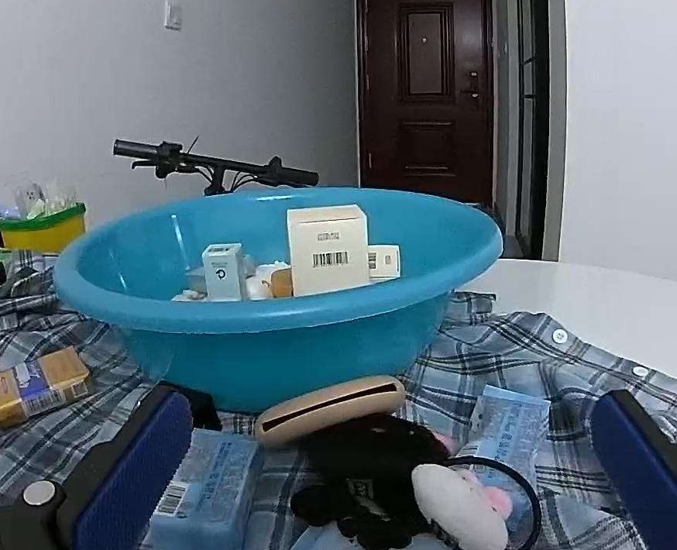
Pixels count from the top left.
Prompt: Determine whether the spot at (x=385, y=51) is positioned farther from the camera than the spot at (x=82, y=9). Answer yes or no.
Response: Yes.

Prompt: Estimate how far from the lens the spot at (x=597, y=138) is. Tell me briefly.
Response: Its depth is about 1368 mm.

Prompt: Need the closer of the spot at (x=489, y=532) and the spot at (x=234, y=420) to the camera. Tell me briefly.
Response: The spot at (x=489, y=532) sits closer.

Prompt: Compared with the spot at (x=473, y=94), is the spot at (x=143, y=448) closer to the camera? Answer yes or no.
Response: Yes.

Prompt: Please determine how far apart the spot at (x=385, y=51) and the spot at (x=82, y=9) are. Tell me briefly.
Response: Just about 3451 mm.

